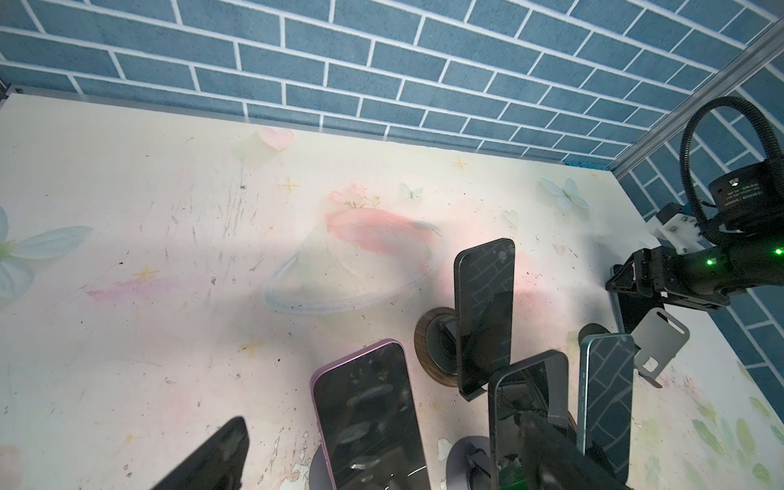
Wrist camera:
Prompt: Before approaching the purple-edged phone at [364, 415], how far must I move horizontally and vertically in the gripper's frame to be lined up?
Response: 1.0 cm to the left, 8.2 cm down

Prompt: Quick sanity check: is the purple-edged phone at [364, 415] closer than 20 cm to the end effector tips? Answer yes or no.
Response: yes

